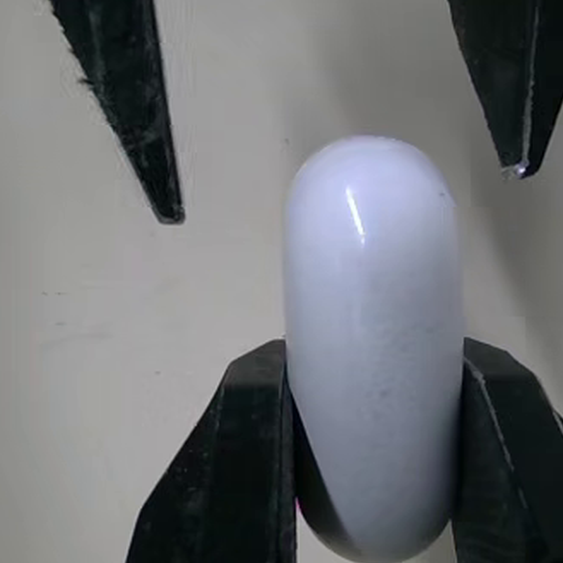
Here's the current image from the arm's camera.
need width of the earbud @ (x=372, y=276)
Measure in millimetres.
19 millimetres, roughly.

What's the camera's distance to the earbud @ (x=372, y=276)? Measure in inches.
It's about 2.7 inches away.

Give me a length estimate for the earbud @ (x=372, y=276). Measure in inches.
close to 1.9 inches

